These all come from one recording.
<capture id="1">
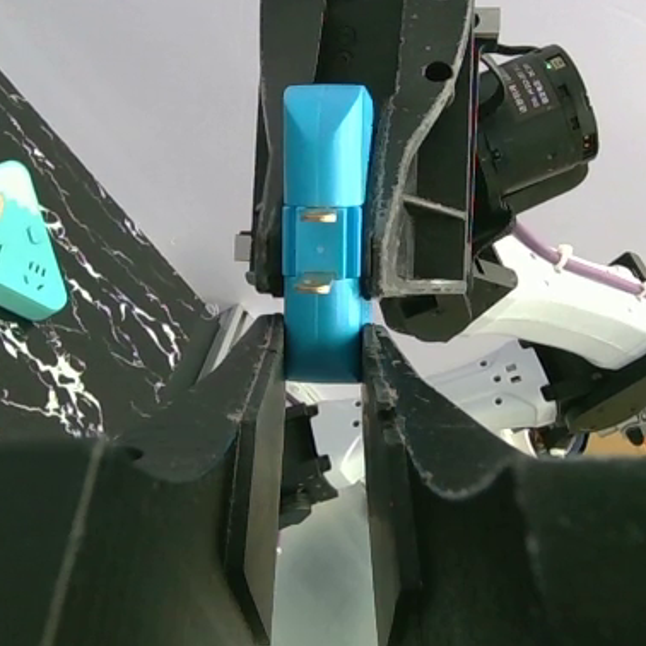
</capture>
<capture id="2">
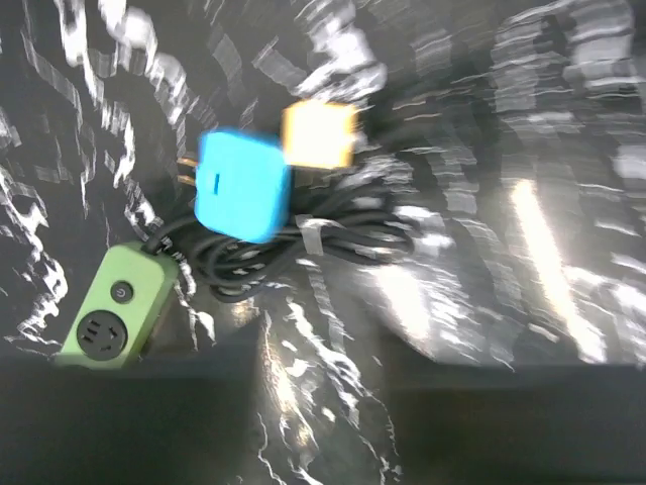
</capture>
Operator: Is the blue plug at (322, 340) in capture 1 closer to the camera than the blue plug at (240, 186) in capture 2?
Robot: Yes.
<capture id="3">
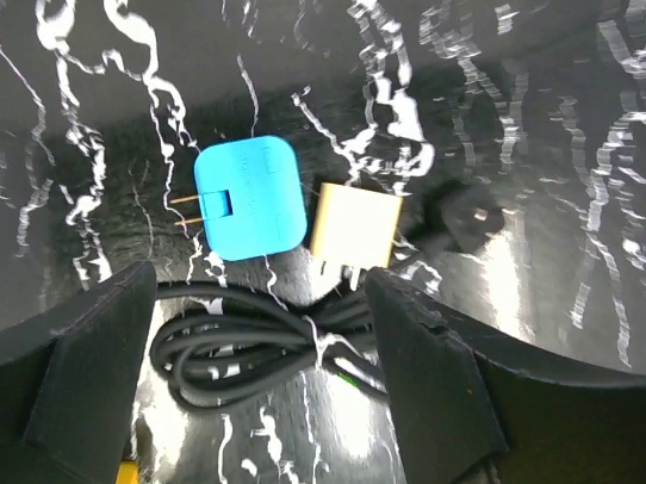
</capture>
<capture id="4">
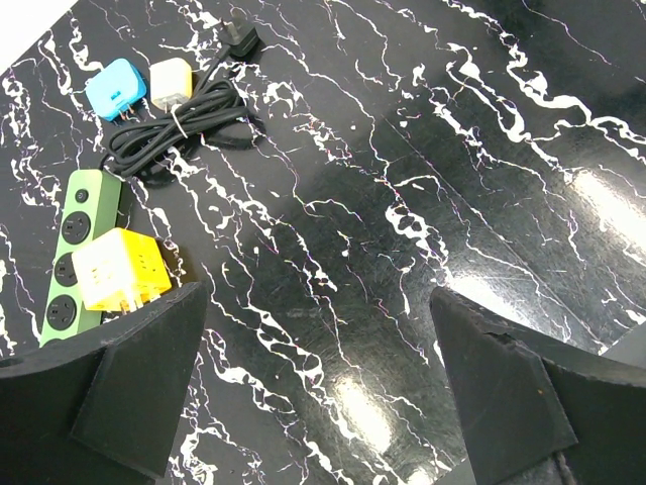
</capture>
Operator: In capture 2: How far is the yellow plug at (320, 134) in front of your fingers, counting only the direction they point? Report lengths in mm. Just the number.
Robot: 160
